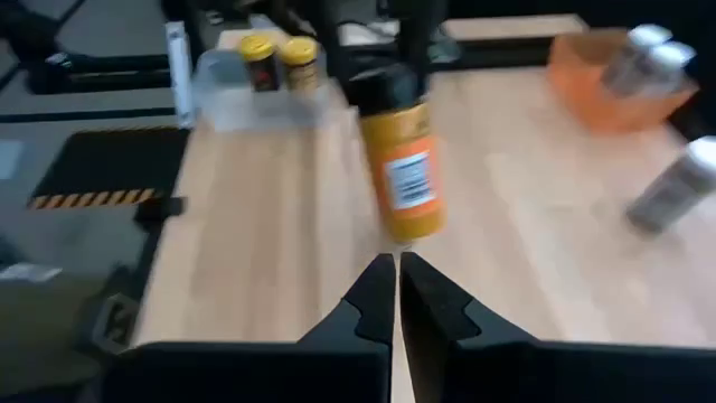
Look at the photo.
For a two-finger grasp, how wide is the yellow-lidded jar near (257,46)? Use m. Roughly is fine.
0.04 meters
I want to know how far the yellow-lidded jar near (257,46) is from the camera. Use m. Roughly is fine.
0.47 meters
